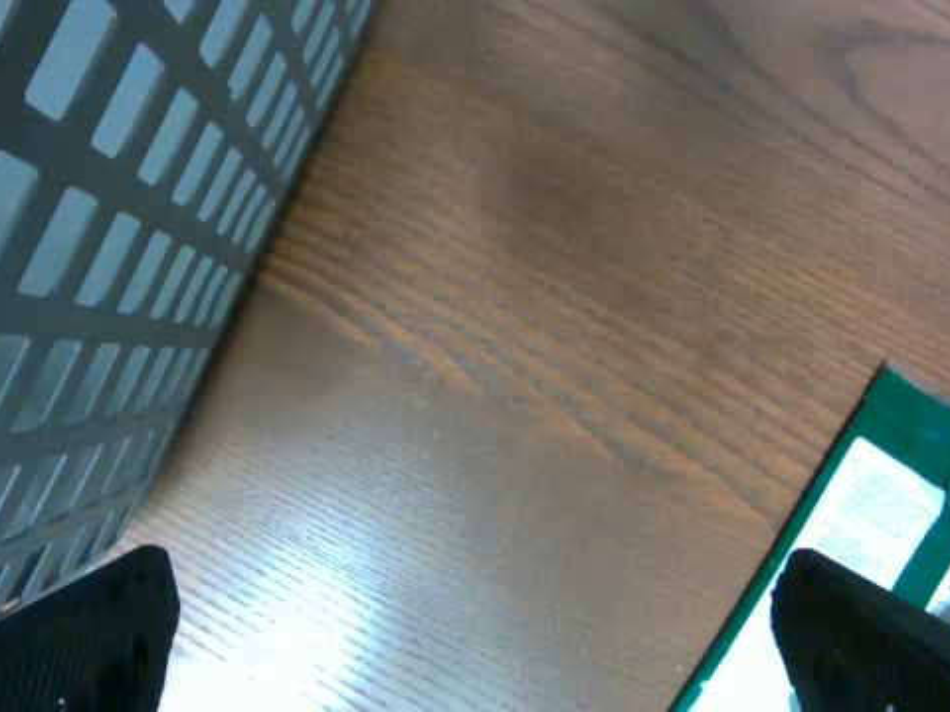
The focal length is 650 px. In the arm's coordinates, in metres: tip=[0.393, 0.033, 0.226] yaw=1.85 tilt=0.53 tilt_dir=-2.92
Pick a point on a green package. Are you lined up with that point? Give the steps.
Green package: pixel (937, 507)
Where the gripper would land: (451, 458)
Gap right in the image ≈ 0.246 m
Gap up in the image ≈ -0.023 m
Image right, in the arm's axes = (cos(yaw), sin(yaw)) = (cos(1.85), sin(1.85)) = (-0.276, 0.961)
Image up, in the arm's axes = (-sin(yaw), cos(yaw)) = (-0.961, -0.276)
Move = gap right × image right + gap up × image up = 0.246 × (-0.276, 0.961) + (-0.023) × (-0.961, -0.276) = (-0.046, 0.243) m
Goal = tip + move = (0.393, 0.033) + (-0.046, 0.243) = (0.347, 0.276) m
Distance to move = √((-0.046)² + 0.243²) = 0.247 m
Lined up (within 0.02 m)? 0.247 ≥ 0.02, so no
